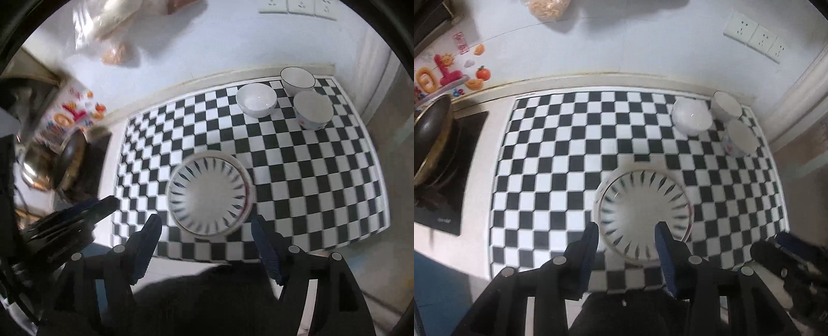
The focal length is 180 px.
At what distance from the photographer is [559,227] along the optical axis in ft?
1.079

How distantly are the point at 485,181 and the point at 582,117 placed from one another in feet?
0.974

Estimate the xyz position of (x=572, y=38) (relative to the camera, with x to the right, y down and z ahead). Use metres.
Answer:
(-0.121, -0.324, 0.351)

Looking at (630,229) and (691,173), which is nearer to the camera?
(630,229)

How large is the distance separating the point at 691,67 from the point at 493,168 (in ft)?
1.998

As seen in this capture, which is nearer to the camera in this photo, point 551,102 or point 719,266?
point 719,266

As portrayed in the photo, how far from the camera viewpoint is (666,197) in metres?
0.345

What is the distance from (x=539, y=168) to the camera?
37.7 centimetres

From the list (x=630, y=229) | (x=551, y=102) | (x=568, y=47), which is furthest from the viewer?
(x=551, y=102)

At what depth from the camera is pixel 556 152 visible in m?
0.396

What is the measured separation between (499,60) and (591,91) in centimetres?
30.3

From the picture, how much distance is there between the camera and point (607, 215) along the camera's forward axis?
1.037 ft

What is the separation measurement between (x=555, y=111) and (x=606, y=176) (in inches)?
9.28

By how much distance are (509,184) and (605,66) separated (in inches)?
15.59

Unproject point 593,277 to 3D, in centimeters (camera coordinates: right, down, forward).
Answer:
(-5.4, 20.7, 29.4)

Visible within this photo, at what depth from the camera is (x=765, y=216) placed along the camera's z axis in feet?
1.222

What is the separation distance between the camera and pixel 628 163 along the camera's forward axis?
39.8cm

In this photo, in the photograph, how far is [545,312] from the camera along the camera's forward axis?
0.142 feet

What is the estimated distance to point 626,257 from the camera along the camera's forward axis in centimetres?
28.8

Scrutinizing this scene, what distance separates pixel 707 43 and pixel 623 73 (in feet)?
0.854

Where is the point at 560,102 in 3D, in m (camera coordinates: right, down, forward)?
(-0.169, -0.187, 0.461)

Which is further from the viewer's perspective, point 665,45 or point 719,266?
point 665,45

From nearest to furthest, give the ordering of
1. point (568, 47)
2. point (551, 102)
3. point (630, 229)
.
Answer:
1. point (630, 229)
2. point (568, 47)
3. point (551, 102)
